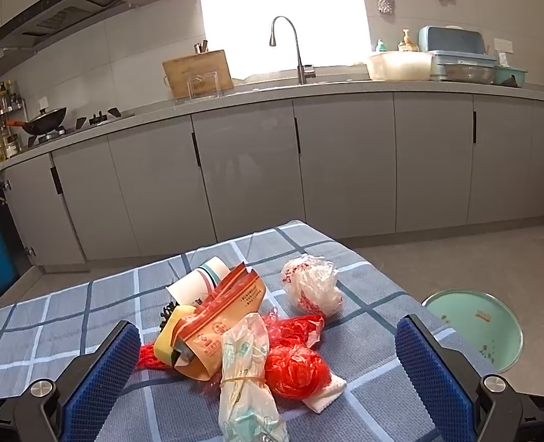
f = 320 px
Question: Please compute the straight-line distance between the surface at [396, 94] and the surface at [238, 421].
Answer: approx. 130 cm

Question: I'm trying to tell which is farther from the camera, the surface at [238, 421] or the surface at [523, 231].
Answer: the surface at [523, 231]

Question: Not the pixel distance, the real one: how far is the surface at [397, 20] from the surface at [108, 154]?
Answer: approx. 174 cm

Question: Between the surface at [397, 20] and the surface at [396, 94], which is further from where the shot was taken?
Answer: the surface at [397, 20]

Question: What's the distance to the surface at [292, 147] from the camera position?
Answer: approx. 130 cm

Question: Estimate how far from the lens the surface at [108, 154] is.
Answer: approx. 134 cm

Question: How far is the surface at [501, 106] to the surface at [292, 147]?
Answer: approx. 104 cm

